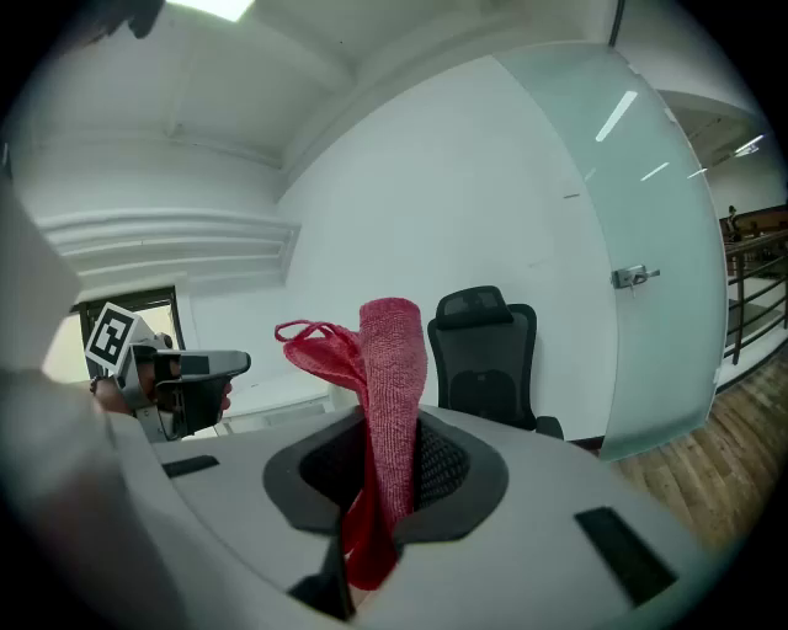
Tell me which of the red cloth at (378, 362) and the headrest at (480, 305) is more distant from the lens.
the headrest
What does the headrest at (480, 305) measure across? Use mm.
roughly 176 millimetres
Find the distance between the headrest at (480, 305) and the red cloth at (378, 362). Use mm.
roughly 801 millimetres
